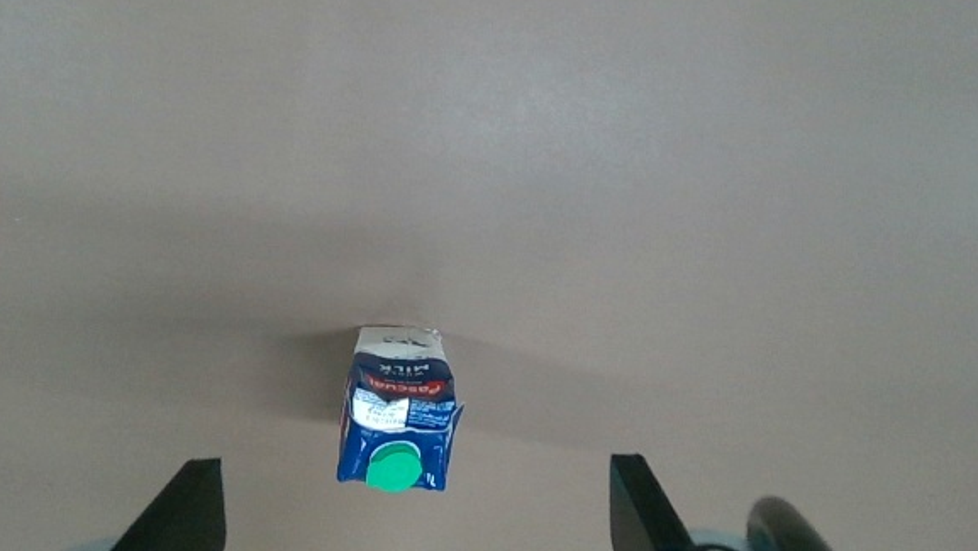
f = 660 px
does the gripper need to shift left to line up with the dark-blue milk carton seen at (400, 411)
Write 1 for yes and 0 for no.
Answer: 1
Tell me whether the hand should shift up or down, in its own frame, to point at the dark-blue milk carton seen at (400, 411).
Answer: Down.
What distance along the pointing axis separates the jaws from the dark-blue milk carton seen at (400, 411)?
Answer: Approximately 23.6 cm.
